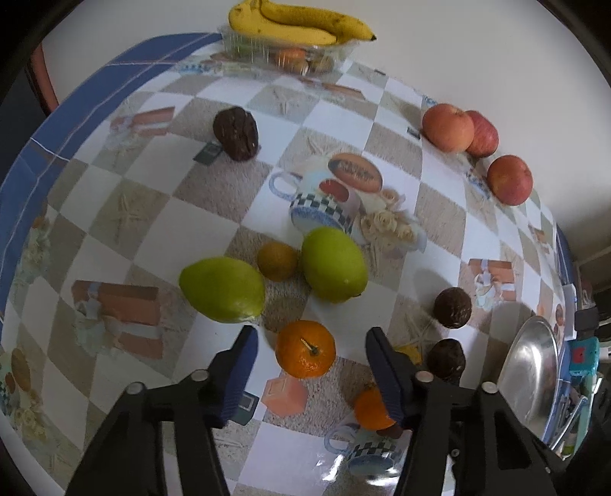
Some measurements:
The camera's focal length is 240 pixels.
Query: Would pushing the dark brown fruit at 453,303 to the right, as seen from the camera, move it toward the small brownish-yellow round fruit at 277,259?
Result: no
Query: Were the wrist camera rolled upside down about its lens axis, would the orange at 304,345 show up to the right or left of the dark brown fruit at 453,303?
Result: right
